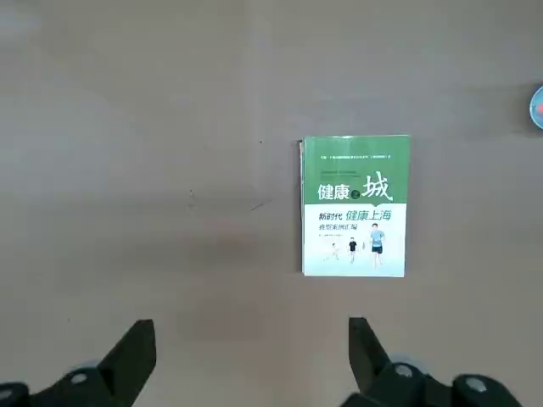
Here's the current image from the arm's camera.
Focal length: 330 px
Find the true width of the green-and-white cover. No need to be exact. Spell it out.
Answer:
one hundred seventy-three millimetres
